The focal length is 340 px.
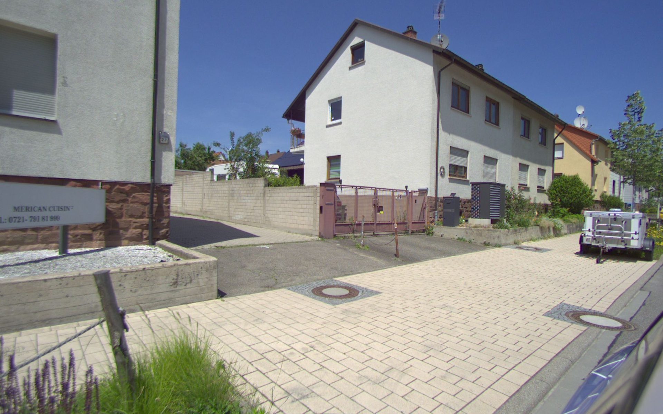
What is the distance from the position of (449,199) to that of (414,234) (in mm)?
1915

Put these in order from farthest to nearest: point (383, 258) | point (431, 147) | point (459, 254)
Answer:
point (431, 147), point (459, 254), point (383, 258)

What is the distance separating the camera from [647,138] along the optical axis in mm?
11636

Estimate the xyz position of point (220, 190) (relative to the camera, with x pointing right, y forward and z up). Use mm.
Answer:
(-4933, 15927, 549)

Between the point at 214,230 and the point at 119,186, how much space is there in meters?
5.24

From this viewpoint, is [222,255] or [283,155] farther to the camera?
[283,155]

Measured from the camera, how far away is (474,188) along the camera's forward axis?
53.9 ft

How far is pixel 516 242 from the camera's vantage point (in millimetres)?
12424

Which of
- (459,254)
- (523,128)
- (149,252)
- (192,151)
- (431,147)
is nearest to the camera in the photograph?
(149,252)

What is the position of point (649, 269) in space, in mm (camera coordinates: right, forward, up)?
(8167, 8674, -1628)

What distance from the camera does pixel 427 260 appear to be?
8446 mm

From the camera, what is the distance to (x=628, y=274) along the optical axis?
744 centimetres

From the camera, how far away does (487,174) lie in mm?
17405

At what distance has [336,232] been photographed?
10565 mm

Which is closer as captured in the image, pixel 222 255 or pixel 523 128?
pixel 222 255

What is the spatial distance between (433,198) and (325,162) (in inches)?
269

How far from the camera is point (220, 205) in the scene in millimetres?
15909

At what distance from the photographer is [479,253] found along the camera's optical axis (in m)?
9.81

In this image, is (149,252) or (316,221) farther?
(316,221)

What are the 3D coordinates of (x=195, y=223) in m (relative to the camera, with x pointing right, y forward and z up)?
(-5.39, 14.03, -0.78)

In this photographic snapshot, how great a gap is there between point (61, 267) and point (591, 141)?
39.8m

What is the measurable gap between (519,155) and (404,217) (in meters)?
9.99

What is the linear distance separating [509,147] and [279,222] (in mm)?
14014
